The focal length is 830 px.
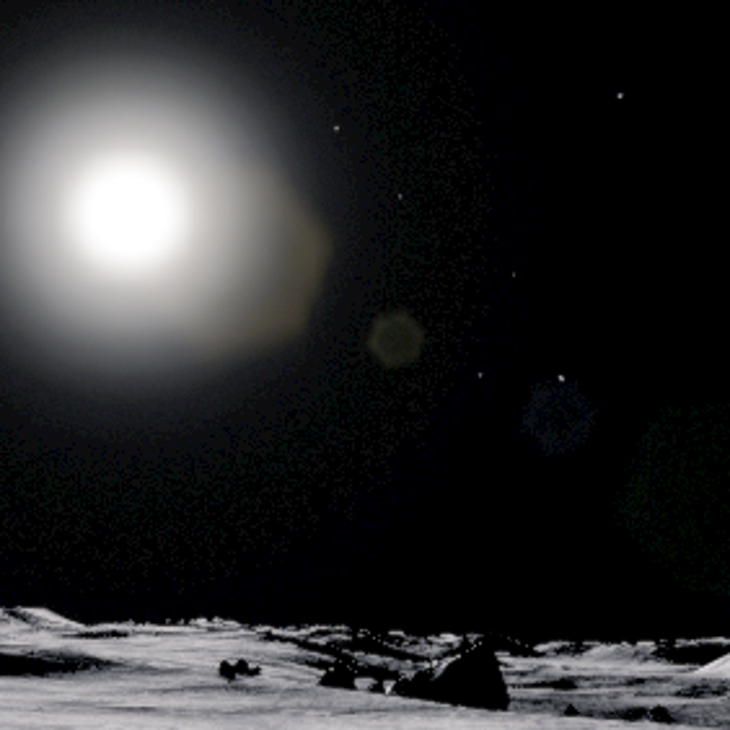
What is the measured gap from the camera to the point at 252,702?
58538 mm

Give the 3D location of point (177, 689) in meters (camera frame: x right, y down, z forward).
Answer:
(-13.92, 25.85, 66.28)

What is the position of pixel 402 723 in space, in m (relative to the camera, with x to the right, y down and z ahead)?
(2.60, 21.55, 48.47)

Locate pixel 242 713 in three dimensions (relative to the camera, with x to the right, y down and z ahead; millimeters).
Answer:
(-6839, 21171, 50212)

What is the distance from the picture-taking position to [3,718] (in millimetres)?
41253

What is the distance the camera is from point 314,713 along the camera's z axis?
173ft

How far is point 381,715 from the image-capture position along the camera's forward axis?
53.1 metres

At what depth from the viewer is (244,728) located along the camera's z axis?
1636 inches

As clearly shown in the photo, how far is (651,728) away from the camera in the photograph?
168 ft

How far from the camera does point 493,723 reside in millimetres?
51139

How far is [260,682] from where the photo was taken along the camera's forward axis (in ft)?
246

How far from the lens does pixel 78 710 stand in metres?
46.9
